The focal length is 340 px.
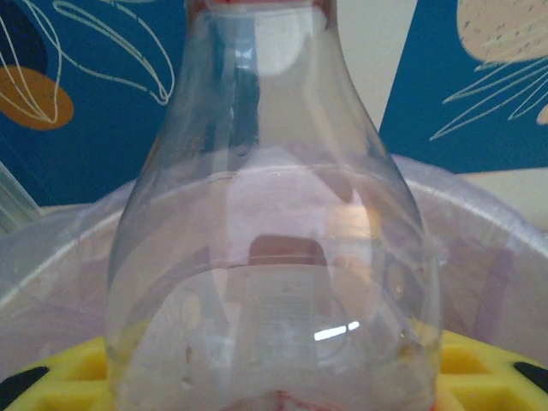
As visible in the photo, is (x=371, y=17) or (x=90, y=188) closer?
(x=371, y=17)

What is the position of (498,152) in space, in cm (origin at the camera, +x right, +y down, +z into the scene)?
(25.8, -6.0, 38.3)

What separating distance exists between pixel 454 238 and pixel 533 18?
23.0 cm

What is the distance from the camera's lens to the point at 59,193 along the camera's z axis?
1.187 feet

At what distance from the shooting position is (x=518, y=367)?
0.062m

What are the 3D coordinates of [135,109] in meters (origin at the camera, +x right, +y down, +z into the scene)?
(-0.121, -0.084, 0.293)

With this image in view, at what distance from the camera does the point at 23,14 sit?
22.8cm

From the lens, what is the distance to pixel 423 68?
0.957 ft

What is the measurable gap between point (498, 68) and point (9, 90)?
1.368ft

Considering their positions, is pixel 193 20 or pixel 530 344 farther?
pixel 193 20

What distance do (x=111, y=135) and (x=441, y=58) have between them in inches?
11.88

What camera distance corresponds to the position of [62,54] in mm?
251

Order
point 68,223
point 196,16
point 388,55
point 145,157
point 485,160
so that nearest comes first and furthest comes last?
1. point 68,223
2. point 196,16
3. point 388,55
4. point 145,157
5. point 485,160

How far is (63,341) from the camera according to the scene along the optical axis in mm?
152

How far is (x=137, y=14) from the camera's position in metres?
0.236

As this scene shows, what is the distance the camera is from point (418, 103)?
1.048 feet

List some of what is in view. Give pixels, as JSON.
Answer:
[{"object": "clear bottle", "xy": [274, 215]}]

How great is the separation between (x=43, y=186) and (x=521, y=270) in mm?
410
